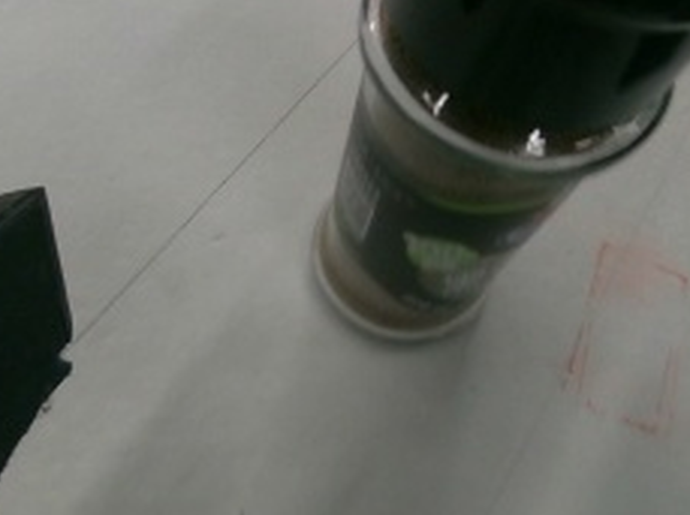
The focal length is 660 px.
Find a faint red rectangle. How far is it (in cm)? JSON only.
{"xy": [628, 335], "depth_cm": 15.8}
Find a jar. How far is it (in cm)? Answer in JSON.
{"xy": [435, 215], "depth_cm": 9.9}
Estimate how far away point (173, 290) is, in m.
0.147
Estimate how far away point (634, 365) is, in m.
0.155
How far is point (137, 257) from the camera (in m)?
0.148
